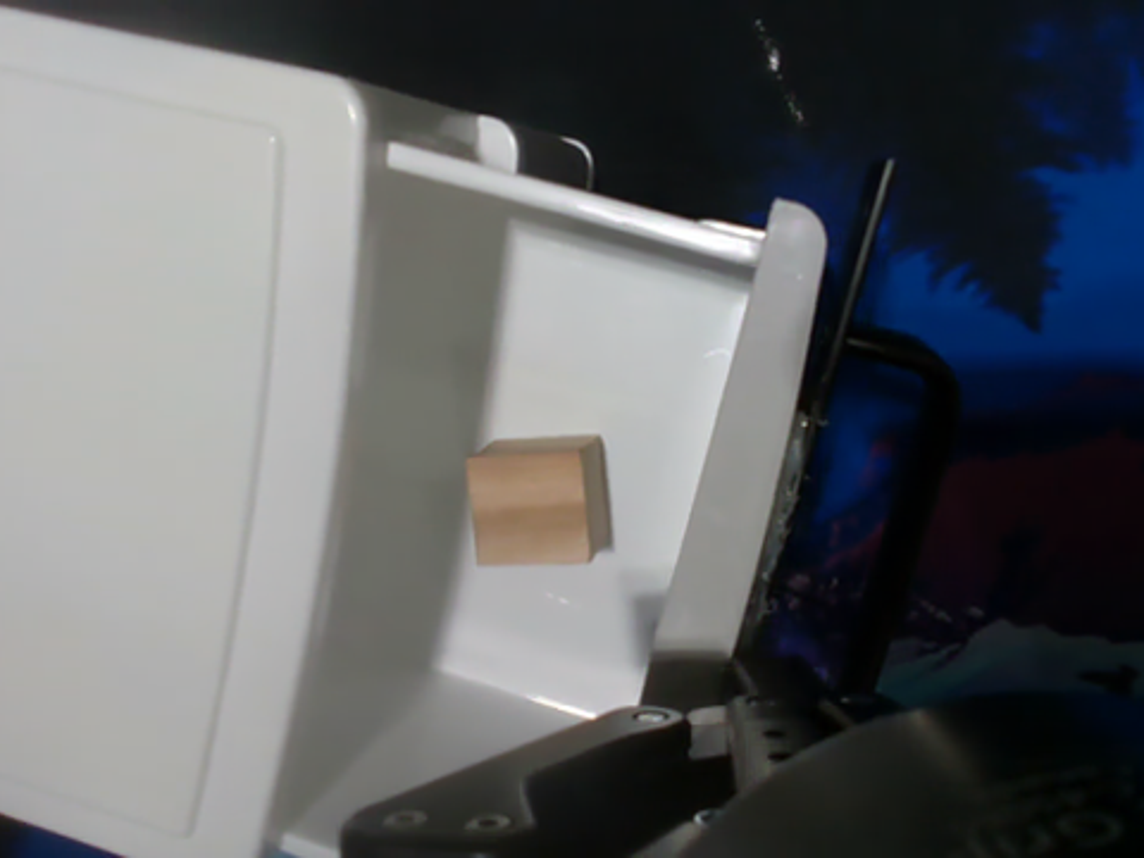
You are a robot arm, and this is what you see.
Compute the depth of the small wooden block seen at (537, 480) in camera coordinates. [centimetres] It's about 28.4 centimetres away.
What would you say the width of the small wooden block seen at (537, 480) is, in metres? Somewhere near 0.037 metres.
